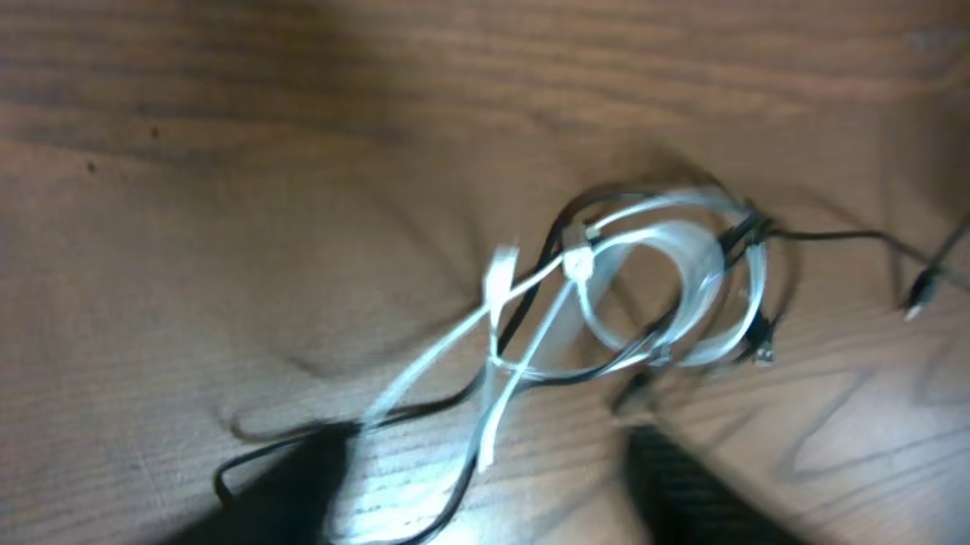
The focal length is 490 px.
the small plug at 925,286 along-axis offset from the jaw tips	9.8 in
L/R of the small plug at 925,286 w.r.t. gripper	Right
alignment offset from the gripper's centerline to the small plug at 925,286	12.6 in right / 3.7 in down
